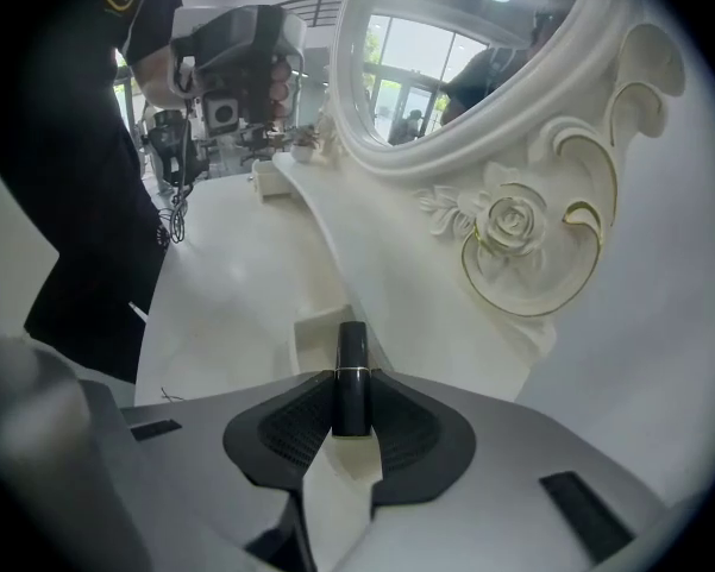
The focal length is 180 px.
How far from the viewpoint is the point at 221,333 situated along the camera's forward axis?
0.672ft

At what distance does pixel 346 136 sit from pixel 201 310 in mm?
427

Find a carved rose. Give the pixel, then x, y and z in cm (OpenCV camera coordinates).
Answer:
(510,221), at (13.8, -5.7, 12.7)

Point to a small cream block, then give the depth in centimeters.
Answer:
[320, 332], 18.3 centimeters

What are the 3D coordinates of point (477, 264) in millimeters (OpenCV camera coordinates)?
(135, -23, 179)

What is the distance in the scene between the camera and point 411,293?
0.19m

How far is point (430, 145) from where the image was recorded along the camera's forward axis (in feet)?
0.57

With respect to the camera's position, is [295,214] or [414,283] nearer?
[414,283]

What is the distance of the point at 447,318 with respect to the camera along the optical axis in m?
0.18

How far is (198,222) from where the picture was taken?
1.080 ft

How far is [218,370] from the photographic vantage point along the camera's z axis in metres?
0.18

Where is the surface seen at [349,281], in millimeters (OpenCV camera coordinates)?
(-9, -5, 190)

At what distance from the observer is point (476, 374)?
14.2cm

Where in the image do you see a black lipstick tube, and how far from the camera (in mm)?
(350, 357), 112 mm

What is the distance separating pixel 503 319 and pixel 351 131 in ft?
1.39

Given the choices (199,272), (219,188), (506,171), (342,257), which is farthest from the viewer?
(219,188)

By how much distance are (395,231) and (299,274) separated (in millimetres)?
168

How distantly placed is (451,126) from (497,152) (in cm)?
6.1

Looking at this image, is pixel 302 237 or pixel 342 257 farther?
pixel 302 237

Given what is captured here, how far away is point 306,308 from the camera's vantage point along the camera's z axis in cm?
25.4
